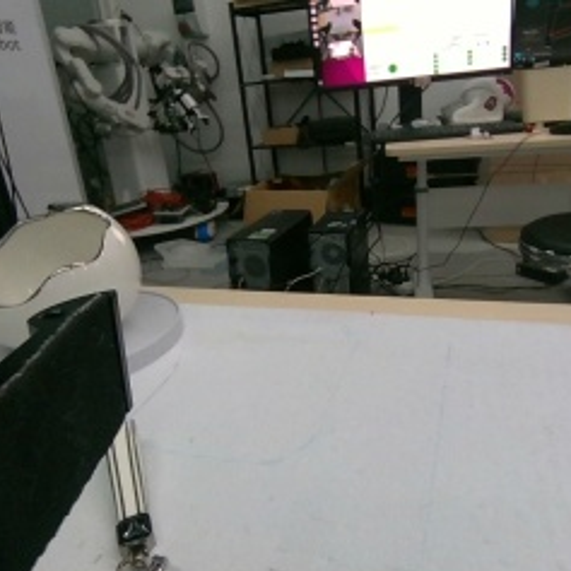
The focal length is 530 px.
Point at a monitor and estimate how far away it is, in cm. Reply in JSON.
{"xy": [386, 42], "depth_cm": 159.8}
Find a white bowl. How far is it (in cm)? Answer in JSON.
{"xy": [78, 244], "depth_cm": 44.8}
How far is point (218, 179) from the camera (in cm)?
350.8
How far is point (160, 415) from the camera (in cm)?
35.0
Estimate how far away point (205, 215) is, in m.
3.04
